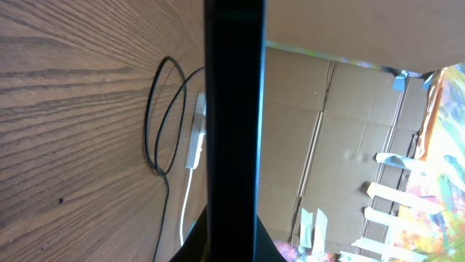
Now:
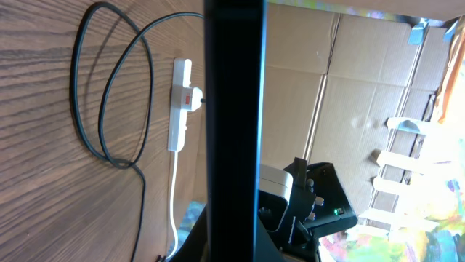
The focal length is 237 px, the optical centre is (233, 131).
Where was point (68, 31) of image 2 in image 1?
[151, 77]
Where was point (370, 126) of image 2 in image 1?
[361, 160]
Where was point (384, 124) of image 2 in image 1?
[373, 158]
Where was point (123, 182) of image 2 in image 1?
[158, 187]
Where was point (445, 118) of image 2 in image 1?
[427, 156]
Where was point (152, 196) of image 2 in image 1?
[170, 205]
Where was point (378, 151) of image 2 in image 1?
[368, 183]
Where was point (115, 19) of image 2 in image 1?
[171, 66]
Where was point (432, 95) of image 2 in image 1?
[415, 135]
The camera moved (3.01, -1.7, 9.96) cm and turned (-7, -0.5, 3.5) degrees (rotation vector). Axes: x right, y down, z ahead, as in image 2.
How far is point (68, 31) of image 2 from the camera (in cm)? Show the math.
In image 1: (151, 77)
Lens distortion: small
Without the rotation = (151, 77) rotated by (7, 0.5, -3.5) degrees = (146, 51)
Parallax in x = 146 - 68 = 78 px
Pixels from centre = 146 - 233 = -87 px
Depth = (focal length * move right - pixels from centre * move ahead) / parallax = (237 * 3.01 - (-87) * 9.96) / 78 = (713.37 - (-866.52)) / 78 = 1579.89 / 78 = 20.3 cm
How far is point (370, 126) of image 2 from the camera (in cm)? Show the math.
In image 1: (361, 160)
Lens distortion: small
Without the rotation = (361, 160) rotated by (7, 0.5, -3.5) degrees = (364, 123)
Parallax in x = 364 - 370 = -6 px, too small to triangulate
Estimated depth ≈ 90.3 cm
